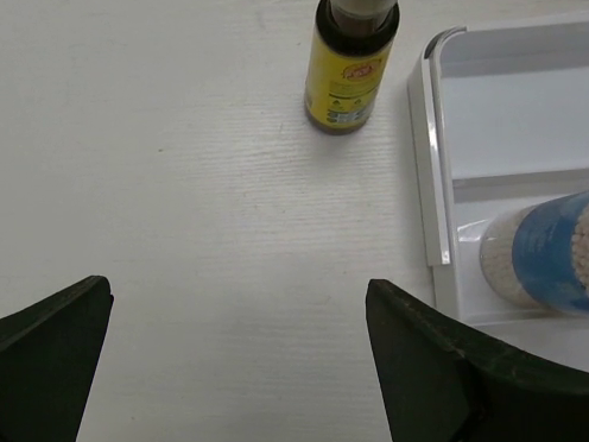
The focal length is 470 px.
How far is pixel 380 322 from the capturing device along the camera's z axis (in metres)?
0.135

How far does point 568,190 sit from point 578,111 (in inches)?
1.97

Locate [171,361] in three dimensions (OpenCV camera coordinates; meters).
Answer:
(-0.078, 0.090, 0.288)

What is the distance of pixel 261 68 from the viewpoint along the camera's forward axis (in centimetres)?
31.4

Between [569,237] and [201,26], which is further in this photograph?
[201,26]

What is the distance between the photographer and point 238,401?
0.285 meters

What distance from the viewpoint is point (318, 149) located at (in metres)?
0.306

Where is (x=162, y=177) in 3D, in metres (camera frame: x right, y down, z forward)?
(-0.088, -0.029, 0.304)

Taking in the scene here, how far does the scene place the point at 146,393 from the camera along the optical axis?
0.936ft

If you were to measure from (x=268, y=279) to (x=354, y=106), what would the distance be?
0.116m

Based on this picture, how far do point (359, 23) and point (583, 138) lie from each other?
188 millimetres

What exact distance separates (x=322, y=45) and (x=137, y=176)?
6.17 inches

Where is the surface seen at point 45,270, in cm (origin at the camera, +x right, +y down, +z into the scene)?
(-16.6, 3.3, 29.6)

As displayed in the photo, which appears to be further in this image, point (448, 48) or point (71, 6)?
point (71, 6)

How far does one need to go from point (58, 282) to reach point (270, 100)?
18.5 cm

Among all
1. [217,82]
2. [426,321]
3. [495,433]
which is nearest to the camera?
[495,433]

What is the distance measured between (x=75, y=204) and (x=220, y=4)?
16.9 centimetres

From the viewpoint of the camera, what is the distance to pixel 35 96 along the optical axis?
0.312 metres

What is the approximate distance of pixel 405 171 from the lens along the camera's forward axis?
304 millimetres

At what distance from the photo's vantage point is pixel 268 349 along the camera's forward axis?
11.38 inches

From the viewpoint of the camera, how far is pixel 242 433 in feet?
0.926

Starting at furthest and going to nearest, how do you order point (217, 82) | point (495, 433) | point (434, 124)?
point (217, 82), point (434, 124), point (495, 433)

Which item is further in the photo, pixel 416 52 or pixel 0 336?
pixel 416 52
